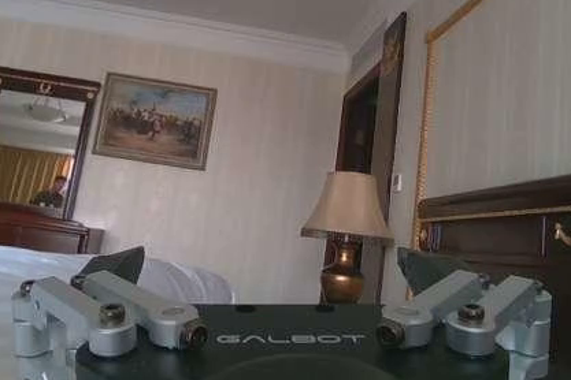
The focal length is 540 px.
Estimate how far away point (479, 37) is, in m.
1.92
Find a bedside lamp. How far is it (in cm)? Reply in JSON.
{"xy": [348, 212], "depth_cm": 235.8}
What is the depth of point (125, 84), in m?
3.74
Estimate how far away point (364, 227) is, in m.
2.32
